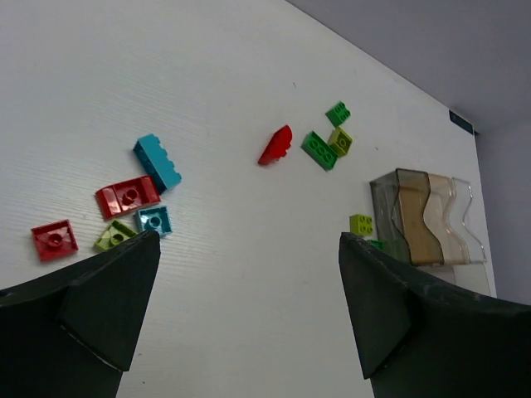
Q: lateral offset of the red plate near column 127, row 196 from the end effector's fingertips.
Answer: My estimate is 136 millimetres to the left.
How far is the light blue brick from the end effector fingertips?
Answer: 245 millimetres from the fingertips.
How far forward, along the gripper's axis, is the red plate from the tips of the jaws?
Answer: Still 140 millimetres.
